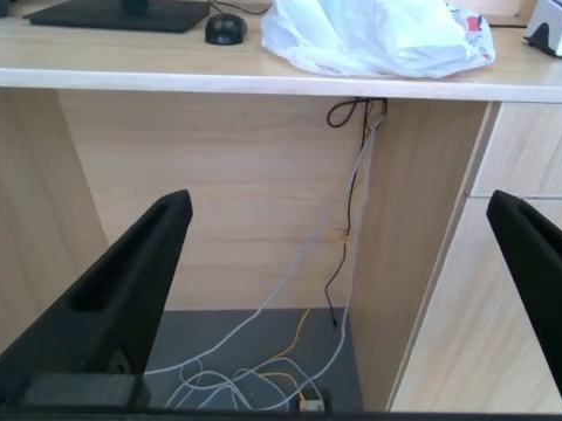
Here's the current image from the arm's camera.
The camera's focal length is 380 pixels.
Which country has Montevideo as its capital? Uruguay
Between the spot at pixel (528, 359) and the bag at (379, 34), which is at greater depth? The spot at pixel (528, 359).
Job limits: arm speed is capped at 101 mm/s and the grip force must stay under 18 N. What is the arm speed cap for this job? The arm speed is capped at 101 mm/s.
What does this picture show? It shows a light wooden desk seen between two dark gripper fingers, with items on top and loose cables hanging down to the grey floor below.
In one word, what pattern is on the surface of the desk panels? Woodgrain
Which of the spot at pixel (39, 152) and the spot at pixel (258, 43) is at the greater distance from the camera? The spot at pixel (39, 152).
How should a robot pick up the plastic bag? Grip it gently by a gathered fold and lift slowly so it doesn't tear or spill.
